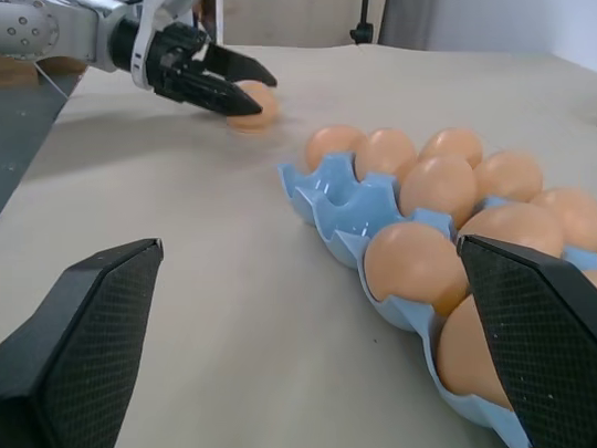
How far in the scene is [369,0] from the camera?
1049 mm

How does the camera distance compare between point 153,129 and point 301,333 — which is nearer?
point 301,333

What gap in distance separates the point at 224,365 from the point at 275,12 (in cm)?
99.2

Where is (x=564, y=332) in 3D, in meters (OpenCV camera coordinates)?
(0.041, 0.017, 0.069)

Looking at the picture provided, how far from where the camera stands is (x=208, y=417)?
0.16 metres

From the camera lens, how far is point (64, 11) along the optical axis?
34.2 cm

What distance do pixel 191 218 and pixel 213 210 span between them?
0.02m

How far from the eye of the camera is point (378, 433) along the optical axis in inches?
6.47

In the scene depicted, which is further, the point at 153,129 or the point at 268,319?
the point at 153,129

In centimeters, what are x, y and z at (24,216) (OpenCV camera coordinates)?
(-16.7, -0.5, 26.4)

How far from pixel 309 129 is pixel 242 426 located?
31.1 cm

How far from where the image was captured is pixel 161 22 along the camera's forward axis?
35.1 centimetres

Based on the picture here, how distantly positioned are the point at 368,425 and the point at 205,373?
0.07 m

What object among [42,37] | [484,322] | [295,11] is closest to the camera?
[484,322]

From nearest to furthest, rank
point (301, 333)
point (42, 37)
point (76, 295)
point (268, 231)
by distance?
point (76, 295) < point (301, 333) < point (268, 231) < point (42, 37)

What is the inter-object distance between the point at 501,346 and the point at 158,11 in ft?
1.16

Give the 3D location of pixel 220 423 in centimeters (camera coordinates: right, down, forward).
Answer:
(-2.9, 7.3, 16.2)

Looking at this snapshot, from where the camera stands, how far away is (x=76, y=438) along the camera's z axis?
0.06m

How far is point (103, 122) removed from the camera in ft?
1.28

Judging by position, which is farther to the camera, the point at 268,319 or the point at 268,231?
the point at 268,231

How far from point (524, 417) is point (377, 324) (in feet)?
0.44

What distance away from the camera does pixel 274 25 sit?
1025 millimetres

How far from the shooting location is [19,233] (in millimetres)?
248
